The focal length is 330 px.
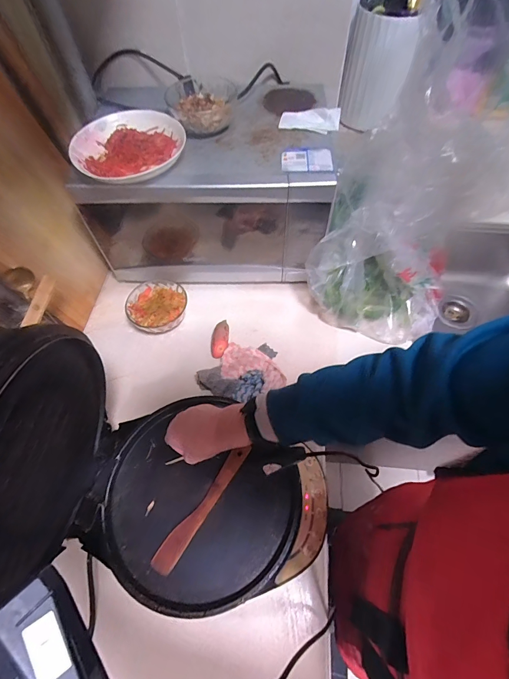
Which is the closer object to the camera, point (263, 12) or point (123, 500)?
point (123, 500)

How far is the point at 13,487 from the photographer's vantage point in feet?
0.96

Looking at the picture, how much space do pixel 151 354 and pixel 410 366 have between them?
516mm

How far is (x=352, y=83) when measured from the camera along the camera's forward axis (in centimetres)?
74.3

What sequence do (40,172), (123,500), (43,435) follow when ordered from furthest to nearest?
(40,172) > (123,500) > (43,435)

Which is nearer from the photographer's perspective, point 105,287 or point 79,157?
point 79,157

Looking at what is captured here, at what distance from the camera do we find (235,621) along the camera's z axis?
0.46m

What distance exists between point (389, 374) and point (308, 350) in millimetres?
351

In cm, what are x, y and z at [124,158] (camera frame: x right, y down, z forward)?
(-21.1, -29.3, 53.7)

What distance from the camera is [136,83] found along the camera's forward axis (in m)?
0.72

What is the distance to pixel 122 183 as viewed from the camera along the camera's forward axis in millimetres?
518

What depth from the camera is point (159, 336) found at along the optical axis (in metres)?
0.70

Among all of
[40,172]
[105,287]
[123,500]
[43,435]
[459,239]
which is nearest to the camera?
[43,435]

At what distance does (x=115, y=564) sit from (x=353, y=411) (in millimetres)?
374

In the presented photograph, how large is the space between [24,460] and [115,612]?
33.0cm

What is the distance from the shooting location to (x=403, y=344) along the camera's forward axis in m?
0.68

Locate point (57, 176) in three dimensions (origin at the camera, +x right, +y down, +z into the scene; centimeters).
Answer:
(-38.4, -31.7, 64.4)

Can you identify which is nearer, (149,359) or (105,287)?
(149,359)

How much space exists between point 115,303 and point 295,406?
1.757 feet

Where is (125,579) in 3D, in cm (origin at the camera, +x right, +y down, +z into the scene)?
(-16.8, 31.0, 42.8)

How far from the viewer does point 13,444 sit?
0.936 feet

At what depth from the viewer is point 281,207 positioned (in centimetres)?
56.7

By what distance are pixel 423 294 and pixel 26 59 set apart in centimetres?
85.2
